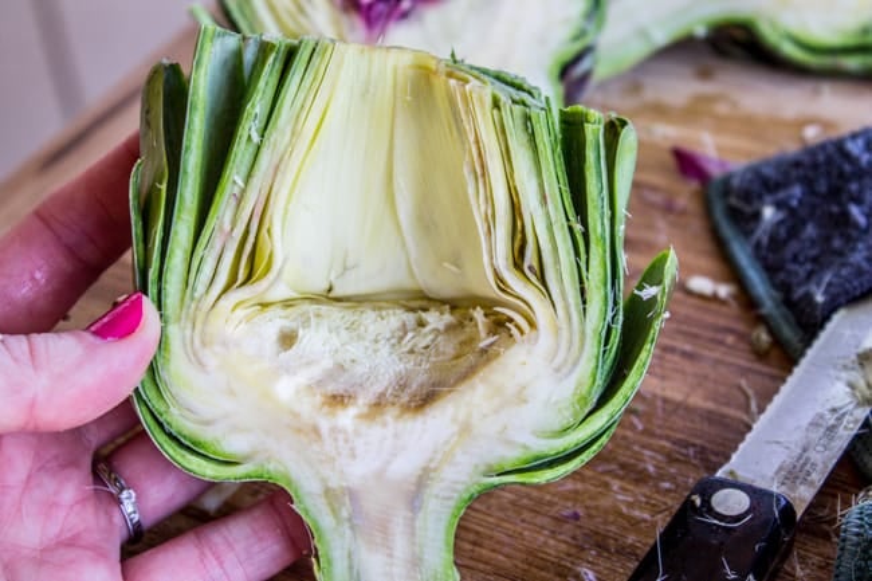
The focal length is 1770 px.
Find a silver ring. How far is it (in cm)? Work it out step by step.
Position in the image: (122, 498)
Edge pixels: (101, 460), (141, 538)
Apparent size = √((141 − 101)² + (538 − 460)²) = 88 px
Real size ≈ 1.8 cm
Depth = focal length × real size / apparent size = 1770 × 1.8 / 88 = 36.2 cm
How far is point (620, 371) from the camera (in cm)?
34.1
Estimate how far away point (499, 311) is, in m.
0.349
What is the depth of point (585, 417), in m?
0.338
